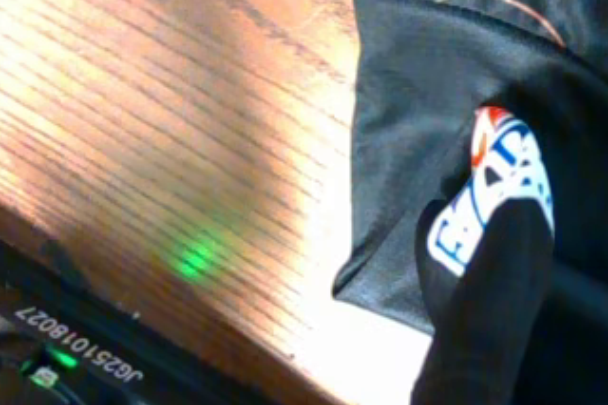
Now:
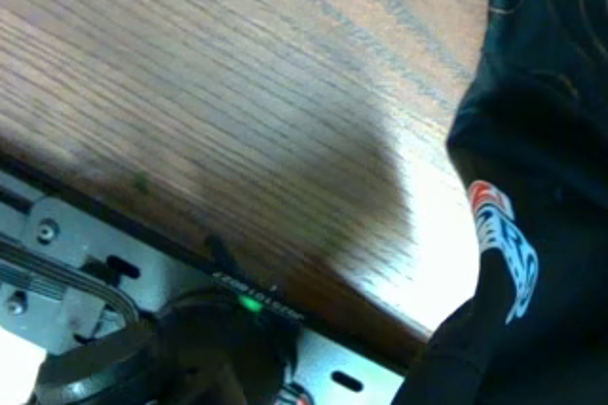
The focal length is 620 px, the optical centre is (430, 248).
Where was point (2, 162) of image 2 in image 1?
out of view
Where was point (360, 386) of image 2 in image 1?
out of view
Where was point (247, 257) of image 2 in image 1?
[97, 274]
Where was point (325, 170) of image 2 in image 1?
[157, 162]
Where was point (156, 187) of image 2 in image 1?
out of view
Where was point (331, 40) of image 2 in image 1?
out of view
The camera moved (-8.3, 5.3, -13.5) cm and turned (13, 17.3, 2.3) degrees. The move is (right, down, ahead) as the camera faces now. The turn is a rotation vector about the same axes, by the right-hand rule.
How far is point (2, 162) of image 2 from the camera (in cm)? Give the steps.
Match in image 1: out of view, so can't triangulate
Depth by eye ≈ 27.4 cm
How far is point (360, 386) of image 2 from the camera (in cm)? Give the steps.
Match in image 1: out of view, so can't triangulate
Depth by eye ≈ 28.3 cm
